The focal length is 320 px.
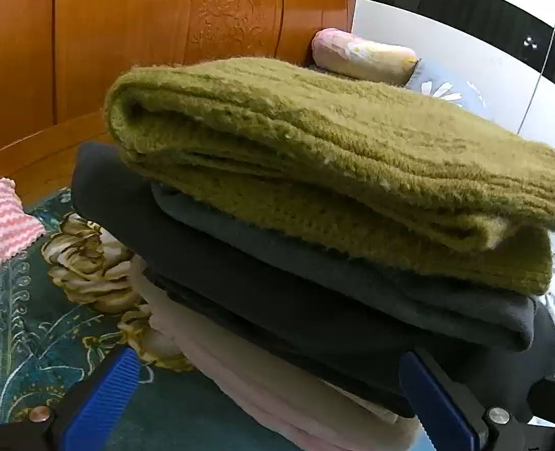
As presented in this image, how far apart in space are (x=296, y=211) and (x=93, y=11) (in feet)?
1.633

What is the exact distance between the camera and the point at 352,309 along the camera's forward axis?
0.175 meters

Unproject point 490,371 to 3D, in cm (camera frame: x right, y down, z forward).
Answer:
(14.1, 9.1, 15.5)

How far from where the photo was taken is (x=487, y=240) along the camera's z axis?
4.26 inches

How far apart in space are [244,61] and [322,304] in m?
0.181

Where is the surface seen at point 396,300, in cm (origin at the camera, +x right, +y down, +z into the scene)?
(6.5, 4.0, 15.9)

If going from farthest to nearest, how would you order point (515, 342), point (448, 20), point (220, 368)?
point (448, 20), point (220, 368), point (515, 342)

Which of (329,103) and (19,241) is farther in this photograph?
(19,241)

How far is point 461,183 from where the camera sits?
0.359 feet

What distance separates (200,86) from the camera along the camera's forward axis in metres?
0.138

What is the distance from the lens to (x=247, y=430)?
0.823 feet

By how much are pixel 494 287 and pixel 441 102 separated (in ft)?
0.512

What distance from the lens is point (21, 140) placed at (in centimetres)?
36.5

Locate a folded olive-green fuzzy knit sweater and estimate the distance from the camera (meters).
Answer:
(328, 161), 0.124 meters

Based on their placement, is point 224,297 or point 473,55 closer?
point 224,297

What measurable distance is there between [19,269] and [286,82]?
402 mm

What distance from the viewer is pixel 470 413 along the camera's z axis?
0.200ft

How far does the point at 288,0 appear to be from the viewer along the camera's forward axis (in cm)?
75.3
